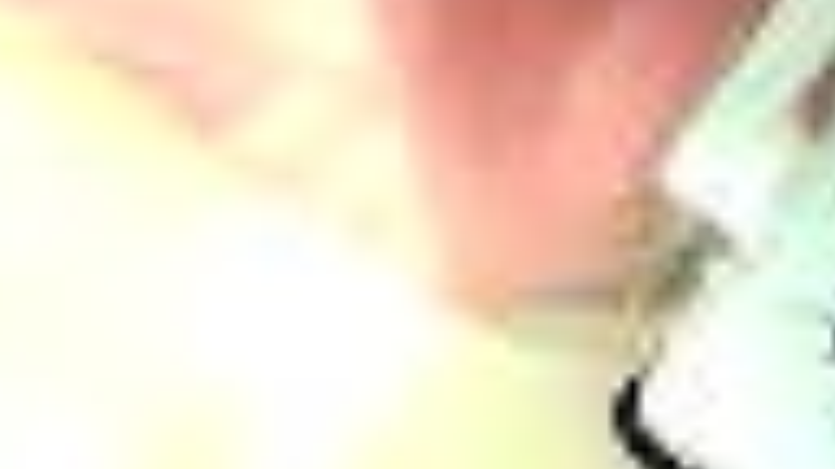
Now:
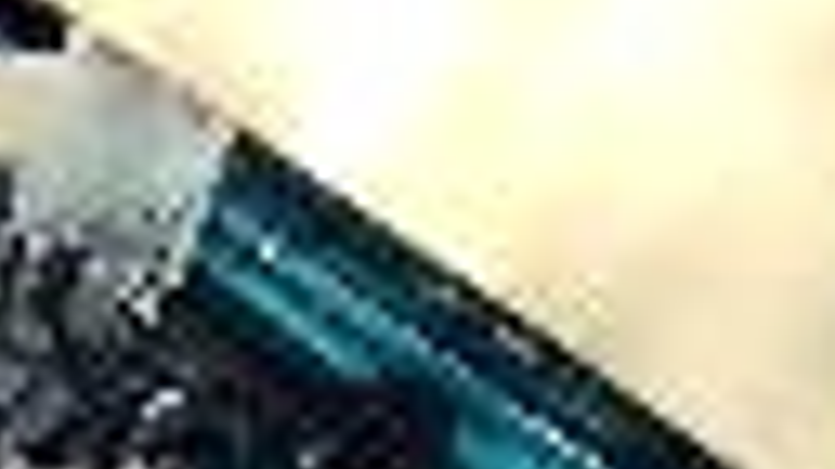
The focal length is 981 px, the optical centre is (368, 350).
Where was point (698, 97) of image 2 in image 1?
out of view
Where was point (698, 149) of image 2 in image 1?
out of view
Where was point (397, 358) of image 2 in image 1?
out of view
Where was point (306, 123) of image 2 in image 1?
out of view
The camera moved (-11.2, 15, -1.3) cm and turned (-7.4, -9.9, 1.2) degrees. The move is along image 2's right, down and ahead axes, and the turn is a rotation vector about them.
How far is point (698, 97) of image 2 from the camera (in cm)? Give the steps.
Same point in image 1: out of view, so can't triangulate
Estimated depth ≈ 34.8 cm
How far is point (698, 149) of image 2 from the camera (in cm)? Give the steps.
Same point in image 1: out of view, so can't triangulate
Estimated depth ≈ 35.3 cm
